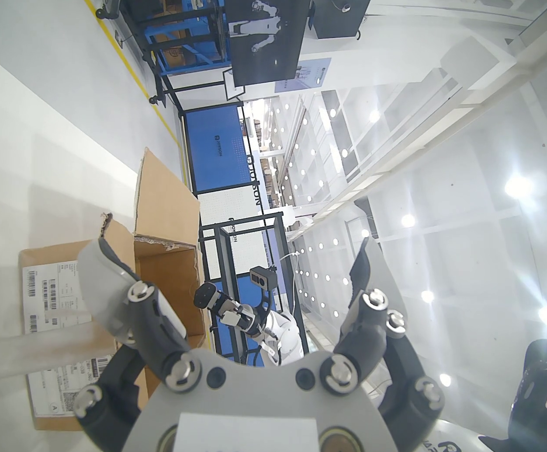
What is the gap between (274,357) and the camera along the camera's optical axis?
1.552 feet

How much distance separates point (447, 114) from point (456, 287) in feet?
11.125

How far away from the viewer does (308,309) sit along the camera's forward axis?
6.305 metres

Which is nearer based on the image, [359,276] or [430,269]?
[359,276]

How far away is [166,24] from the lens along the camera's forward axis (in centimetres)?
212.5

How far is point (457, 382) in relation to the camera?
4035mm

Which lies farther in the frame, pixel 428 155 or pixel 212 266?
pixel 428 155

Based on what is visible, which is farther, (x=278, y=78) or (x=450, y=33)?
(x=450, y=33)

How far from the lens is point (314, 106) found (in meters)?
4.666

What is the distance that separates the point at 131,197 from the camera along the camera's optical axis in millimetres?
547

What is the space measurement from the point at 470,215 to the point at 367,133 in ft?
8.449

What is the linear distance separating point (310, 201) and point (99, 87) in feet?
15.525

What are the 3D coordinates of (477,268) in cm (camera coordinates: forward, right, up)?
(388.5, 385.2, -80.3)

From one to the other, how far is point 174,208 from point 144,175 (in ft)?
0.389

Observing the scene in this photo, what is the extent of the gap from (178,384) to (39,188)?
1.333ft

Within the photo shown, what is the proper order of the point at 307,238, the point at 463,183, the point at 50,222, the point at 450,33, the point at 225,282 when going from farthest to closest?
the point at 307,238, the point at 463,183, the point at 450,33, the point at 225,282, the point at 50,222

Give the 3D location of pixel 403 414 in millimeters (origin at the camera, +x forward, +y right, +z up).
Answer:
(62, 41, -59)

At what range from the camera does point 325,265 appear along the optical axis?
616.9cm

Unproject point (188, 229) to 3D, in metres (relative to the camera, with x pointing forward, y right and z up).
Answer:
(0.464, -0.194, -0.007)

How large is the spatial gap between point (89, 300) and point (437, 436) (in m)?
0.574

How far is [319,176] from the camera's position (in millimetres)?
5389

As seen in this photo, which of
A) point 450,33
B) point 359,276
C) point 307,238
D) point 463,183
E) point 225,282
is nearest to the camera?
point 359,276

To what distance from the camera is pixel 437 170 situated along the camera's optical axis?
427.7 centimetres
